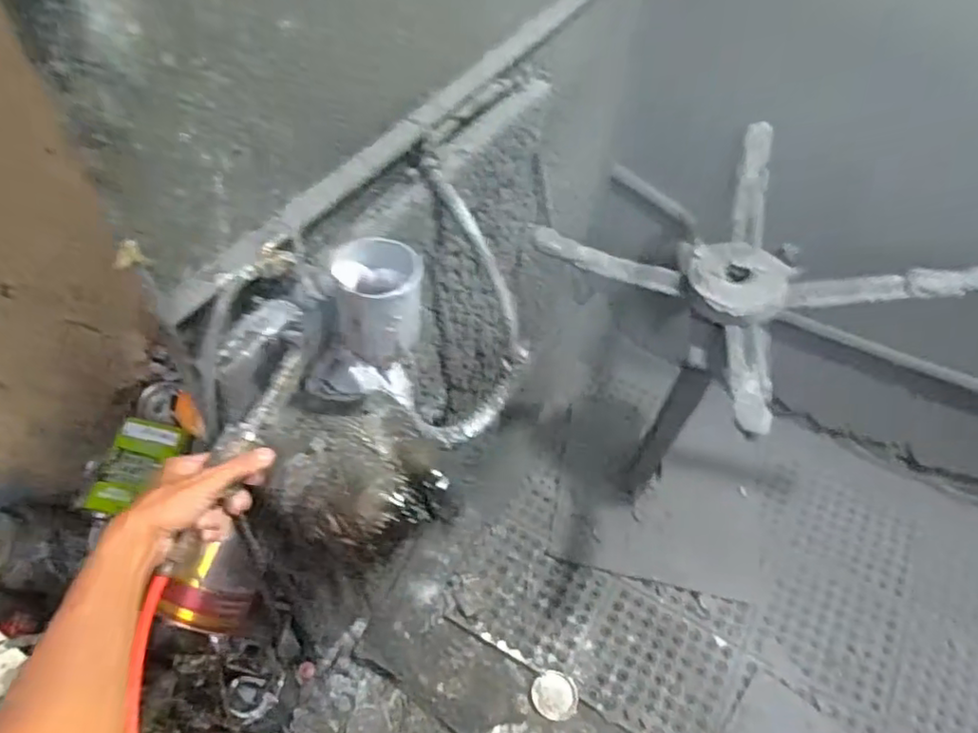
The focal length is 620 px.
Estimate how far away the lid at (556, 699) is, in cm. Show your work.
Opposite edges: (553, 670), (553, 722)
Real size ≈ 11.2 cm
Apparent size = 722 - 670 = 52 px
Depth = focal length * real size / apparent size = 620 * 11.2 / 52 = 133.5 cm
